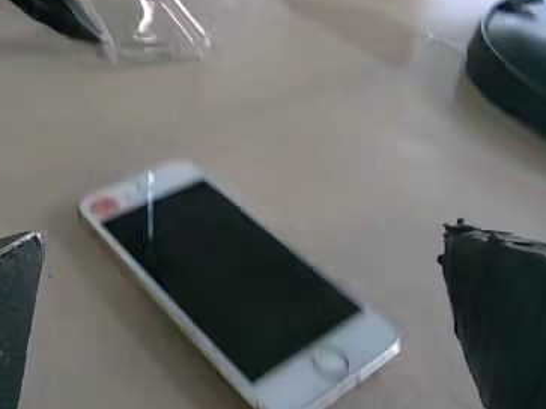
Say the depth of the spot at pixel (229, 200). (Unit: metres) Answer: 0.244 metres
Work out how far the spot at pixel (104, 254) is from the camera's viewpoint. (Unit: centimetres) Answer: 21.8 centimetres
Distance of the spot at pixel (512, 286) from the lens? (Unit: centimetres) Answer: 8.7 centimetres
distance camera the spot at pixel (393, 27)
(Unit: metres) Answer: 0.412 metres
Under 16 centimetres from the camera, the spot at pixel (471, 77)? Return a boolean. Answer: False
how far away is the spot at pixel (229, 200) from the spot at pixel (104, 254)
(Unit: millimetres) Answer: 56 millimetres
